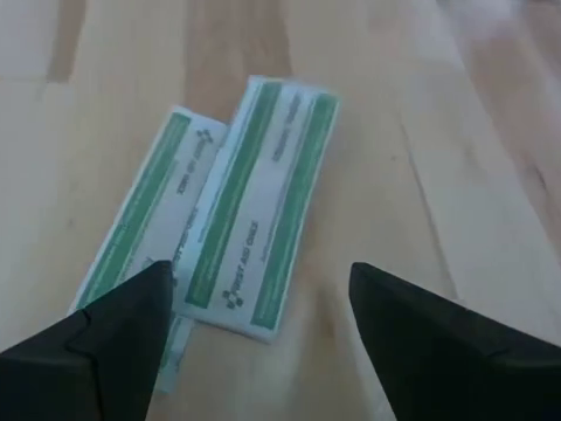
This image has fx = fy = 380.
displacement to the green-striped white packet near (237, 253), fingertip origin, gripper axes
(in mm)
7 millimeters left / 2 millimeters up / 11 millimeters forward
